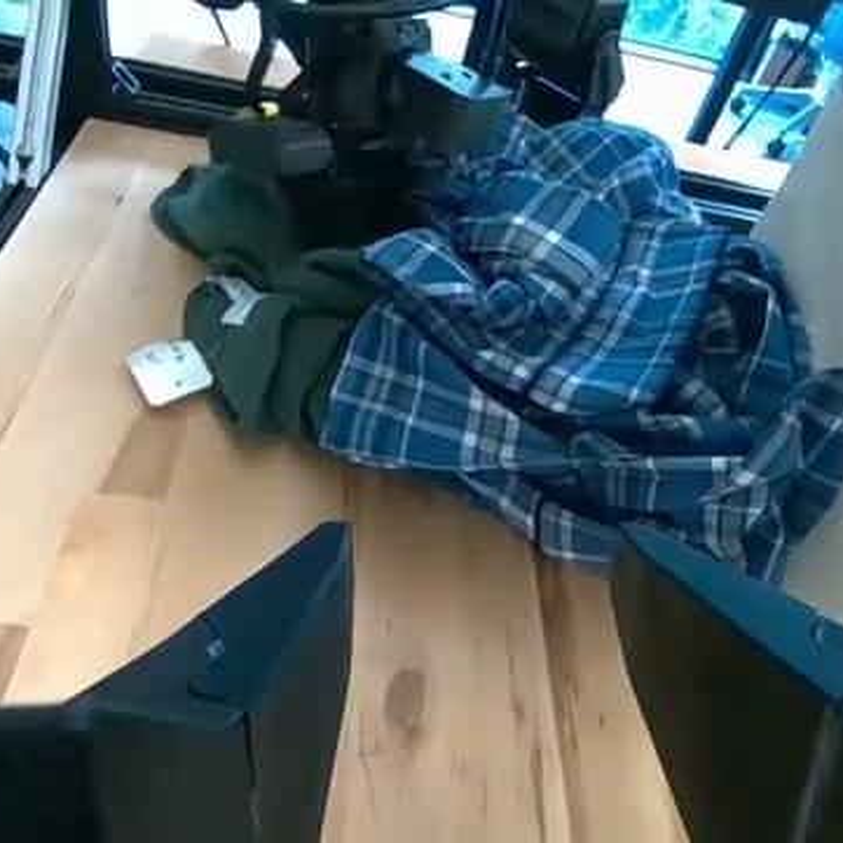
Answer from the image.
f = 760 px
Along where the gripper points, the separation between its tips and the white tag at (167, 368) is 12.3 inches.
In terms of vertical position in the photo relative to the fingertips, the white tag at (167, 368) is further up.
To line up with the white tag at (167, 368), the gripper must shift left.
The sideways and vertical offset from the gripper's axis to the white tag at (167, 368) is 6.0 inches to the left and 2.5 inches down.
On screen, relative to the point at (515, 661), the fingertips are higher.
